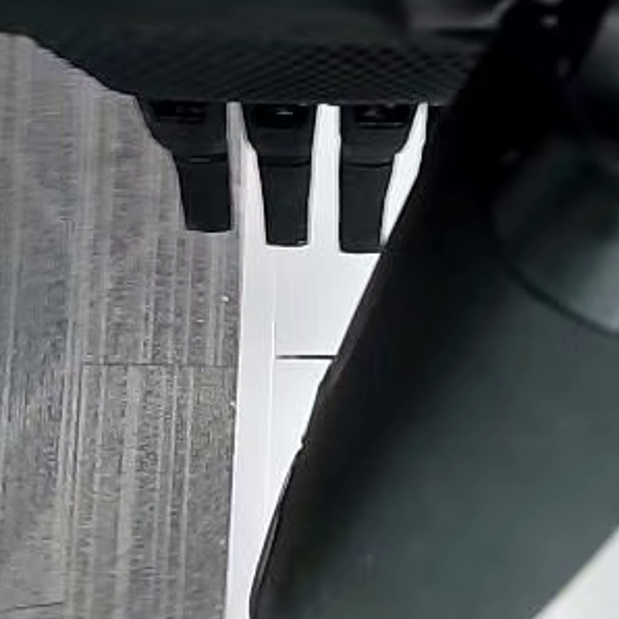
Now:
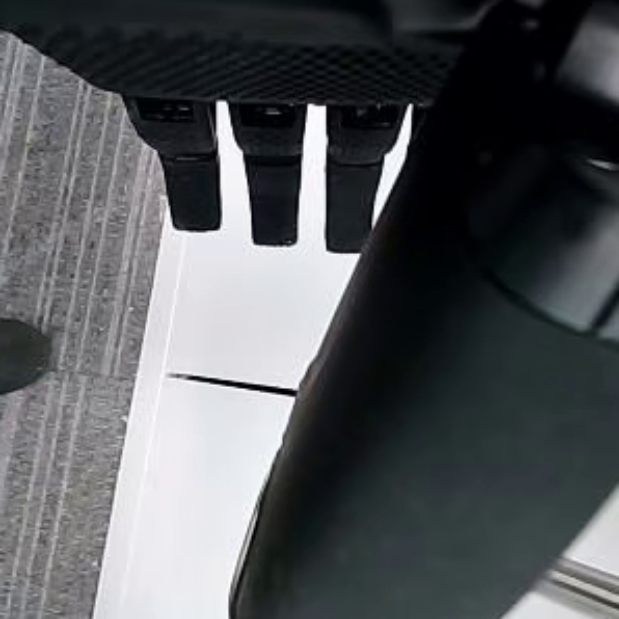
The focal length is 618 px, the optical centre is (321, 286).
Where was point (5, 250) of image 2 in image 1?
[107, 257]
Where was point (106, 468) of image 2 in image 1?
[222, 452]
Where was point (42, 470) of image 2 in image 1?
[166, 459]
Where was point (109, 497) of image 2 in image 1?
[227, 479]
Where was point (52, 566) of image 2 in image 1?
[186, 547]
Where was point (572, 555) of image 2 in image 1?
out of view
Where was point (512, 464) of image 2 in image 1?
on the gripper
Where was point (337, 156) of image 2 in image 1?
on the gripper
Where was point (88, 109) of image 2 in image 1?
hidden
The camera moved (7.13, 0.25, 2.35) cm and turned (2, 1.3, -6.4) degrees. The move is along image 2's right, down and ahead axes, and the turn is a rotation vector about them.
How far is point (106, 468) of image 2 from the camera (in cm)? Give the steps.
Same point in image 1: (222, 452)
Lens distortion: small
Without the rotation = (222, 452) rotated by (-2, -1.3, 6.4) degrees = (187, 463)
Shift in x = 187 - 106 = 81 px
Pixels from centre = 187 - 321 = -134 px
Depth = (focal length * move right - pixels from centre * move ahead) / shift = (618 * 7.13 - (-134) * 2.35) / 81 = (4406.34 - (-314.9)) / 81 = 4721.24 / 81 = 58.3 cm
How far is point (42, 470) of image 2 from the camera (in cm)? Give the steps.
Same point in image 1: (166, 459)
Lens distortion: small
Without the rotation = (166, 459) rotated by (-2, -1.3, 6.4) degrees = (130, 464)
Shift in x = 130 - 42 = 88 px
Pixels from centre = 130 - 321 = -191 px
Depth = (focal length * move right - pixels from centre * move ahead) / shift = (618 * 7.13 - (-191) * 2.35) / 88 = (4406.34 - (-448.85)) / 88 = 4855.19 / 88 = 55.2 cm
